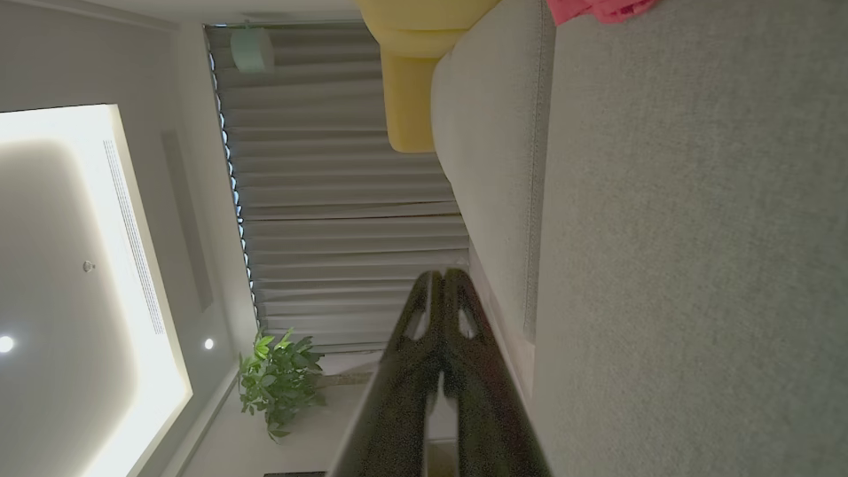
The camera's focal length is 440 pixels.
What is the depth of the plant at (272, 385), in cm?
333.8
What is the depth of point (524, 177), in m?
0.60
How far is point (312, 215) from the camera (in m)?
3.84
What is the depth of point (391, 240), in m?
3.97
